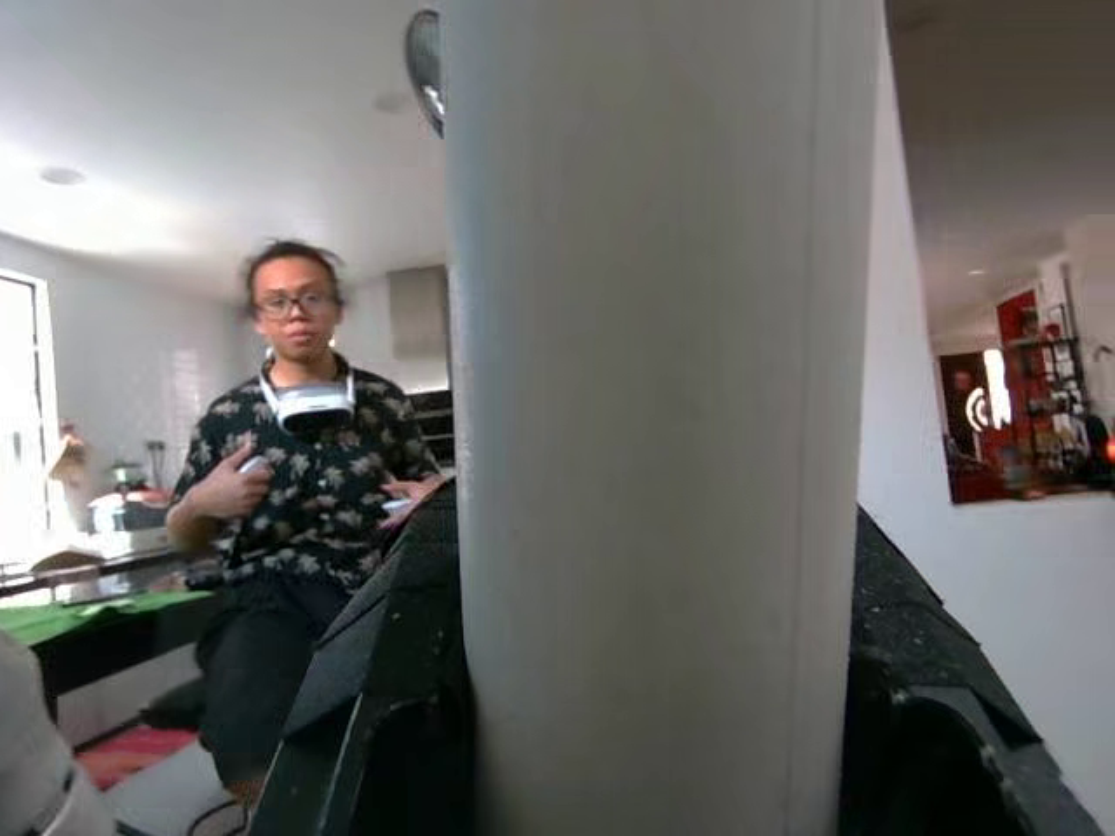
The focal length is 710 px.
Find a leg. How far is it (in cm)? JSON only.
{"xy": [664, 418], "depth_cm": 5.4}
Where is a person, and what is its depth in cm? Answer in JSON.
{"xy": [304, 507], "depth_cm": 132.0}
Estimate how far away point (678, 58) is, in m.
0.052
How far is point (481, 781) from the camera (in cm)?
6.2
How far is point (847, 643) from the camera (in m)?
0.061
